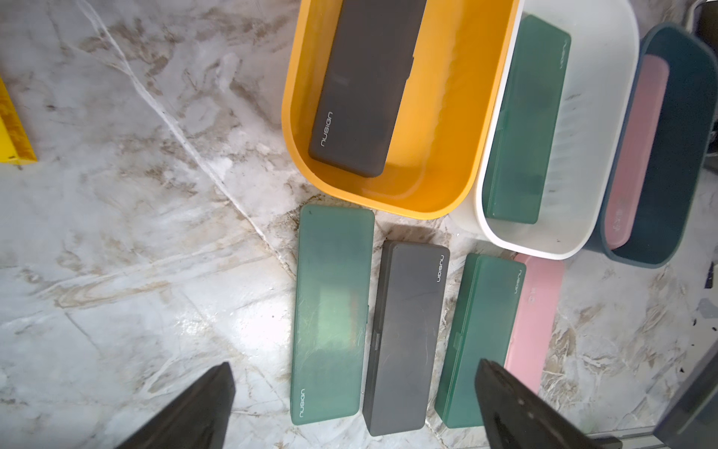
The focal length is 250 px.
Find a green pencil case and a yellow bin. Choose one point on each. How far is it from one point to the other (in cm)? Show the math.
Green pencil case: pixel (335, 229), depth ≈ 22.7 cm
Yellow bin: pixel (422, 186), depth ≈ 25.6 cm
Gap in the image plane ≈ 9.6 cm
Depth gap = 25.6 - 22.7 = 2.9 cm
Distance = sqrt(gap in the image plane^2 + depth gap^2) = sqrt(9.6^2 + 2.9^2) = 10.0 cm
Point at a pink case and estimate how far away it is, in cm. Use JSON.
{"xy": [532, 331], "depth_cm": 32.4}
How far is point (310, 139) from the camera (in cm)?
22.2
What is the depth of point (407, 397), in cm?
26.8
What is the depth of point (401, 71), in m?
0.22
